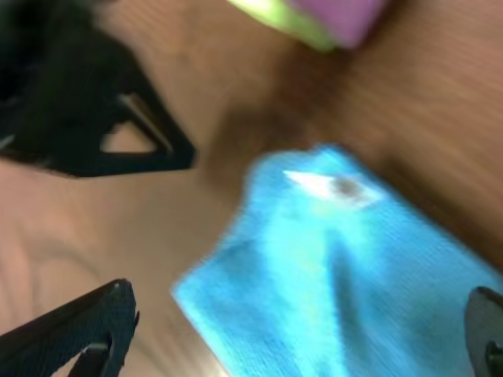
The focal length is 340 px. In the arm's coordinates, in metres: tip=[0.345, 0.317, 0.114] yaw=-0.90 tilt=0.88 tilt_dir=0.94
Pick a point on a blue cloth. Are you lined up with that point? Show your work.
Blue cloth: at (325, 294)
Spot straight below the gripper: (357, 324)
Offset right in the picture ~ -0.017 m
Offset up in the picture ~ 0.016 m
Picture right, in the arm's axes = (cos(yaw), sin(yaw)) = (cos(-0.90), sin(-0.90)) = (0.622, -0.783)
Picture up, in the arm's axes = (-sin(yaw), cos(yaw)) = (0.783, 0.622)
Move = offset right * picture right + offset up * picture up = -0.017 * (0.622, -0.783) + 0.016 * (0.783, 0.622) = (0.002, 0.023) m
Target = tip + move = (0.345, 0.317) + (0.002, 0.023) = (0.347, 0.340) m
Distance to move = sqrt(0.002**2 + 0.023**2) = 0.023 m
Lined up (within 0.02 m)? 0.023 >= 0.02, so no
